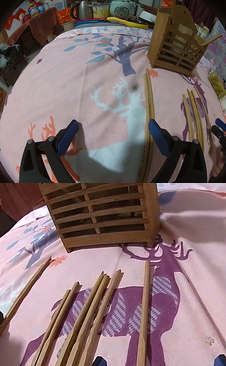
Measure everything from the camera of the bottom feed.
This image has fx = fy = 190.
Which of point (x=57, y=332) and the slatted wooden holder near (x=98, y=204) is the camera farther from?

The slatted wooden holder near (x=98, y=204) is more distant.

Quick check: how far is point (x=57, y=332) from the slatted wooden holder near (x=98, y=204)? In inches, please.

Approximately 6.1 inches.

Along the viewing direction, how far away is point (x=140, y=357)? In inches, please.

Its depth is about 5.1 inches.

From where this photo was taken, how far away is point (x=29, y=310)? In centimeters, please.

Its depth is about 22.4 centimeters.

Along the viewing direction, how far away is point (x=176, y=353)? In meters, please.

Approximately 0.126 meters.

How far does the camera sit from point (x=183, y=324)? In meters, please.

0.141 meters.

